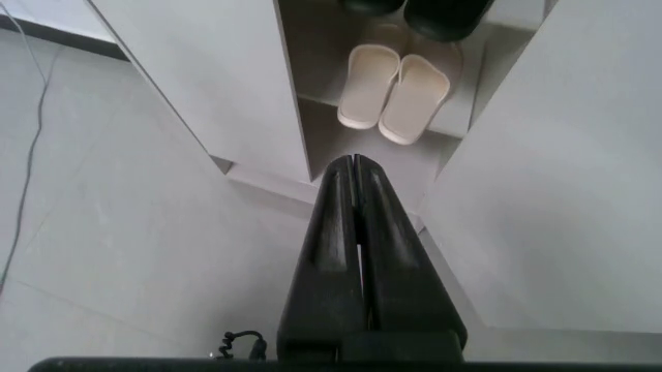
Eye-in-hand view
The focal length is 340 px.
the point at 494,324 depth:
726 mm
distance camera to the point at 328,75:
607 mm
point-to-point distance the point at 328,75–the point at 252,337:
609 mm
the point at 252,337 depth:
788 mm
